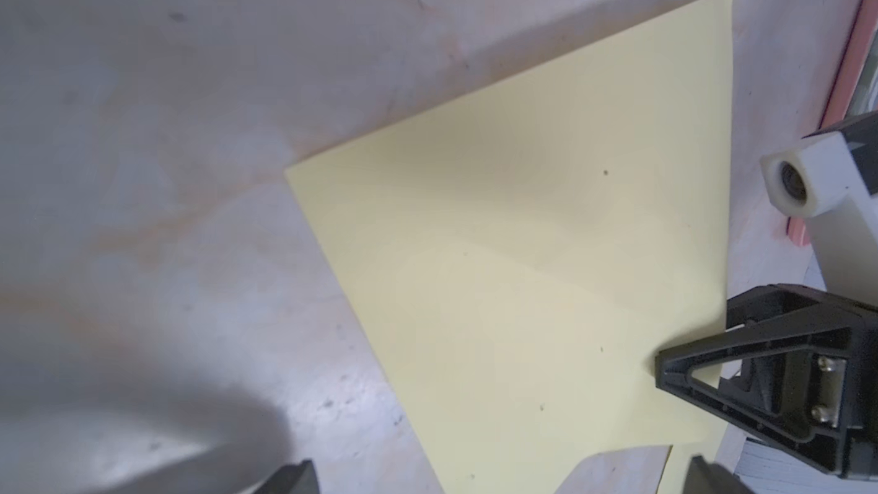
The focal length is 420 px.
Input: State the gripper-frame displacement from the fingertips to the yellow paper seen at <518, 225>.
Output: 0.9 centimeters to the right / 3.4 centimeters up / 5.4 centimeters forward
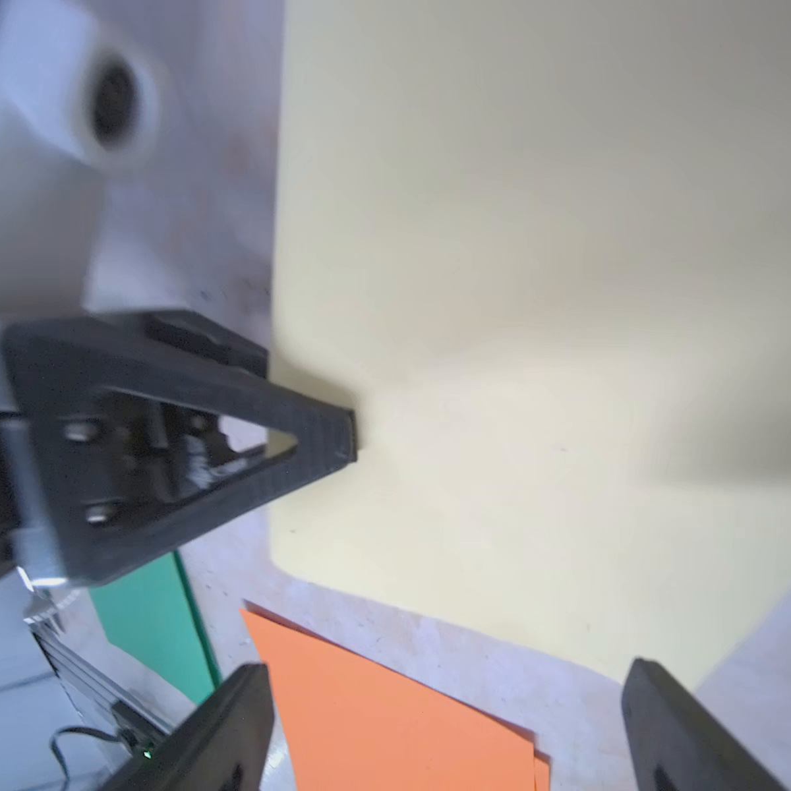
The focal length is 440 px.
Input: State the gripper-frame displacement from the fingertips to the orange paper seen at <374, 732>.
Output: 4.6 centimeters to the left / 17.6 centimeters down / 9.0 centimeters forward
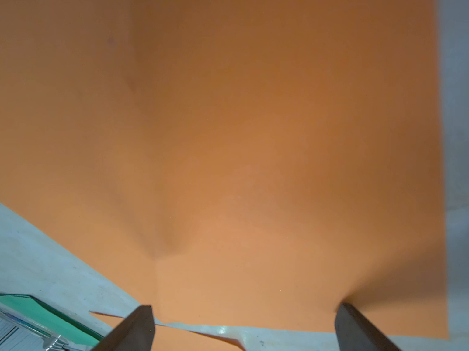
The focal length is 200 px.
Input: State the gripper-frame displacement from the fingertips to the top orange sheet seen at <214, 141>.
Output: 1.0 centimeters to the left / 7.3 centimeters up / 0.4 centimeters back
